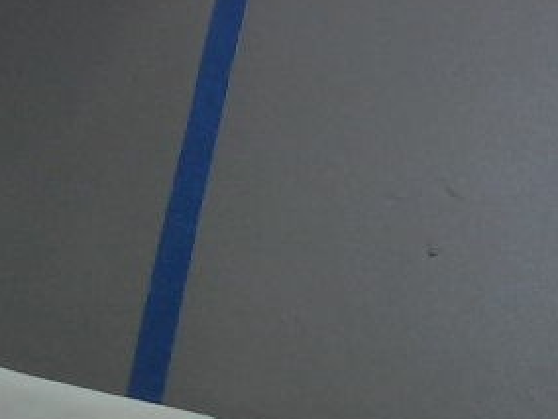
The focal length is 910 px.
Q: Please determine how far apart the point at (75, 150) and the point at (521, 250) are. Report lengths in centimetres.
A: 13.7 centimetres.
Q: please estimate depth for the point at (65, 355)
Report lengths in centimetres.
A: 25.0 centimetres.
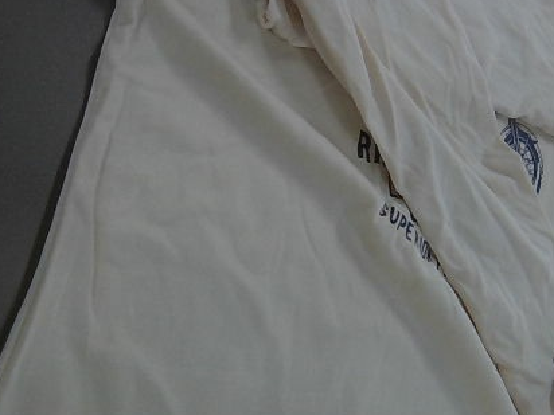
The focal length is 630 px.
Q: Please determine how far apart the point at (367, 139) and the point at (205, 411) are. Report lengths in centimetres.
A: 15.3 centimetres.
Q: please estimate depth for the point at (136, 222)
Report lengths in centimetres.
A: 24.7 centimetres.
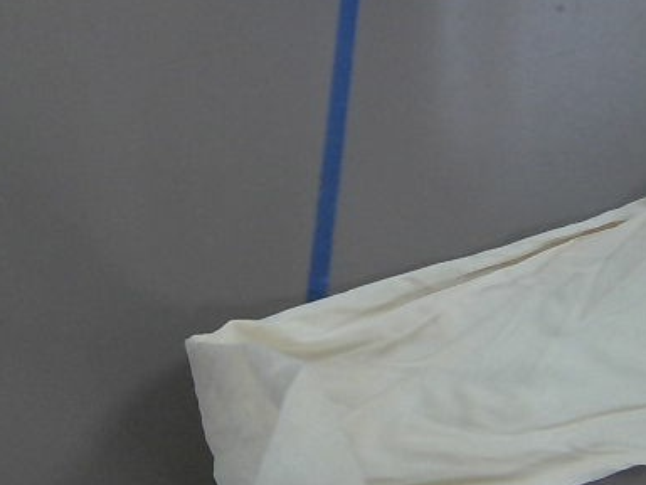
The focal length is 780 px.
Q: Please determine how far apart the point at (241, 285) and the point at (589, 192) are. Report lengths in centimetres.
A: 19.0 centimetres.
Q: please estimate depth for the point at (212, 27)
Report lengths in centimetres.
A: 39.6 centimetres.
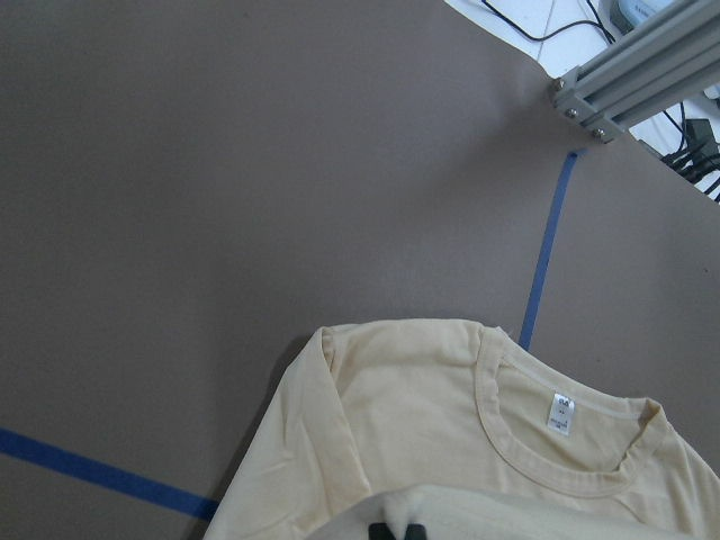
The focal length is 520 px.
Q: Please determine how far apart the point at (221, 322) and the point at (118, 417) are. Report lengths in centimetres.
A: 7.2 centimetres.
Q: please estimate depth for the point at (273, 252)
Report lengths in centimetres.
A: 32.3 centimetres.
